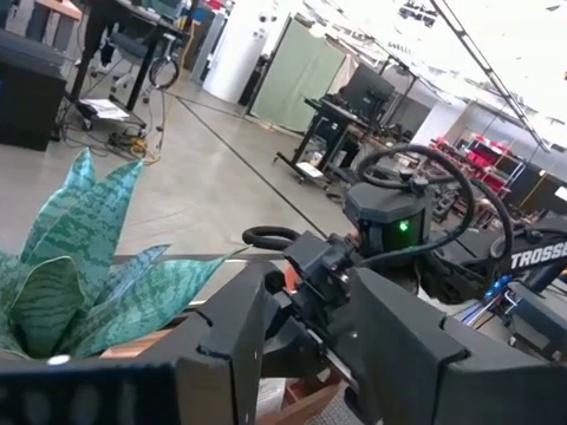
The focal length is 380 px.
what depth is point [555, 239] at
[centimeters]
37.9cm.
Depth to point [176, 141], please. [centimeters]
347.4cm.
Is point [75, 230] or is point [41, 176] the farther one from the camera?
Point [41, 176].
